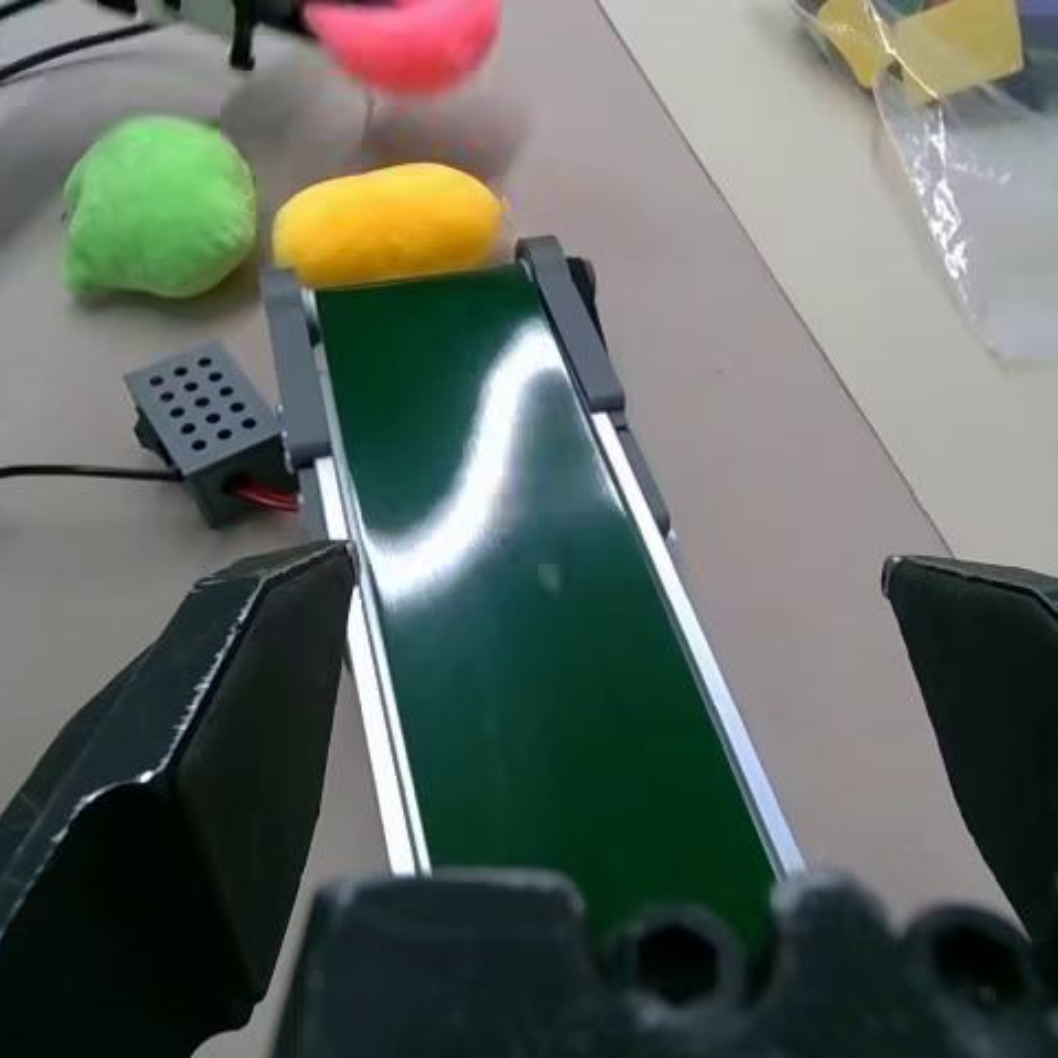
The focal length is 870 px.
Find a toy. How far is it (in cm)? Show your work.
Pixel: (402, 38)
Opposite edges: (327, 48), (490, 48)
Size in pixels = 490 − 327 = 163 px
True size ≈ 7.1 cm
Depth = focal length × true size ÷ size in pixels = 870 × 7.1 ÷ 163 = 37.9 cm
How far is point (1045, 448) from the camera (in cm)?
36.7
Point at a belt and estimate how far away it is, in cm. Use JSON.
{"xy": [508, 571], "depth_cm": 24.5}
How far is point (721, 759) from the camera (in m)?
0.216
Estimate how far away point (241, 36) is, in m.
0.396
